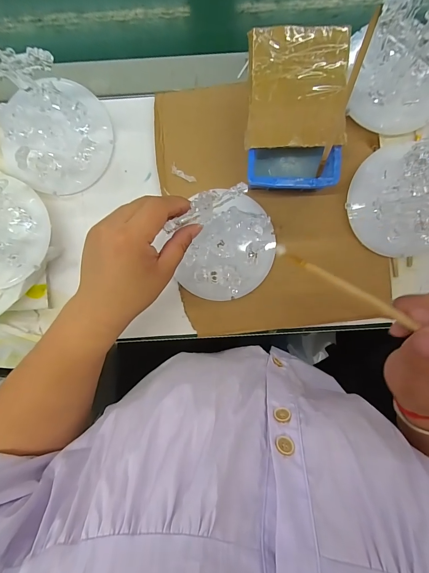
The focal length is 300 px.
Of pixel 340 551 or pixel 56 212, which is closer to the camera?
pixel 340 551

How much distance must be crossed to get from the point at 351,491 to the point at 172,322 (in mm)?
249

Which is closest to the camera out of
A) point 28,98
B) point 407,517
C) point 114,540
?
point 114,540

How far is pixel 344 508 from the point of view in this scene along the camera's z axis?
0.19 m

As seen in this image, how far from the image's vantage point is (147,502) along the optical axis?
7.03 inches

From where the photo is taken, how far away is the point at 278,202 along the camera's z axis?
0.37 metres

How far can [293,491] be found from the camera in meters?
0.19

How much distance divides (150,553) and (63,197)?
357 mm

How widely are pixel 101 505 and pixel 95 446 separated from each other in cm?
6.1

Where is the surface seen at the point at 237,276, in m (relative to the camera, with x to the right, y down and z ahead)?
(0.027, -0.013, 0.364)

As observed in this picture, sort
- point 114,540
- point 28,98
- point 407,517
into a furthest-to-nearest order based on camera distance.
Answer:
point 28,98 → point 407,517 → point 114,540

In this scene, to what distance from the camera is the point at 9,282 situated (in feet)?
1.13

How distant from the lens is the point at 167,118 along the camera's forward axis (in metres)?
0.36

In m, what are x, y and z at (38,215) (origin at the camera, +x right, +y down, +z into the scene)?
(-0.200, -0.081, 0.345)

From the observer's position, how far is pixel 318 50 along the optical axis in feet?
0.99

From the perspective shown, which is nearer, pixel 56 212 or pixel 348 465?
pixel 348 465

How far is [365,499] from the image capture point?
0.19 metres

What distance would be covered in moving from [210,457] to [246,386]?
80 mm

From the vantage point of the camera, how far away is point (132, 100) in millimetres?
361

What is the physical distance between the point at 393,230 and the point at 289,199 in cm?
12.7

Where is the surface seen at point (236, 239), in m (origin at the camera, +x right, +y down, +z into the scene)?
(0.025, -0.055, 0.353)

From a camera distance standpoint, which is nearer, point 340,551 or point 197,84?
point 340,551

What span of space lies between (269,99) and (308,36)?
0.07 meters
